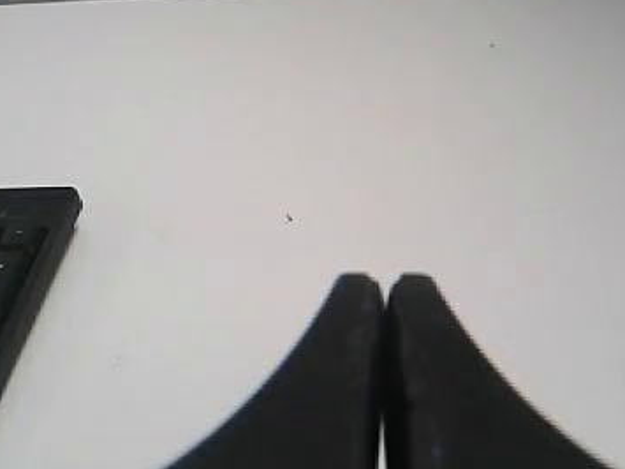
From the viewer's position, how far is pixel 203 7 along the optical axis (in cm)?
64.1

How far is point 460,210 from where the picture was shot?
0.424m

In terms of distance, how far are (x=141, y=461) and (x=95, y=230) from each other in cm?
14.4

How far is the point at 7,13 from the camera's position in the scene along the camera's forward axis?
65.3 cm

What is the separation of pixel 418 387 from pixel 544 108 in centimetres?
43.6

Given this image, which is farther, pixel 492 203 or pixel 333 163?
pixel 333 163

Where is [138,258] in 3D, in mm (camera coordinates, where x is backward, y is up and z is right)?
(-417, -10, -81)

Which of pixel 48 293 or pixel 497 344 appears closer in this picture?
pixel 497 344

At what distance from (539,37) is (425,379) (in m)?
0.520

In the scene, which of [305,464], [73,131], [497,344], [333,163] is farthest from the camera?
[73,131]

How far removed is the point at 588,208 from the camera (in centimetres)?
41.8

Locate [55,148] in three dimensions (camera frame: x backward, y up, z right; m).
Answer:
(-0.498, 0.049, -0.144)

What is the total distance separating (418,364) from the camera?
9.1 centimetres

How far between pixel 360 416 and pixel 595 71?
19.29 inches

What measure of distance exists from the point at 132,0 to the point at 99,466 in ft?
1.392

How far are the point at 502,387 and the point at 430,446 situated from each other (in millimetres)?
15

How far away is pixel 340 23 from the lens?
1.983ft

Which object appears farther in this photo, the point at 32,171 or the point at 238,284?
the point at 32,171

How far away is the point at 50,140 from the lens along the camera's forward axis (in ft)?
1.662

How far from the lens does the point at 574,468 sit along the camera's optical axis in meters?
0.071

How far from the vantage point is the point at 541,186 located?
0.436m

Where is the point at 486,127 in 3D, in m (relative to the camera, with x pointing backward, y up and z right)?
(-0.483, 0.060, 0.099)

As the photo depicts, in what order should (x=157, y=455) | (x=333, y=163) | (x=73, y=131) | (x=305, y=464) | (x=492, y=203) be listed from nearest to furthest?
(x=305, y=464) < (x=157, y=455) < (x=492, y=203) < (x=333, y=163) < (x=73, y=131)
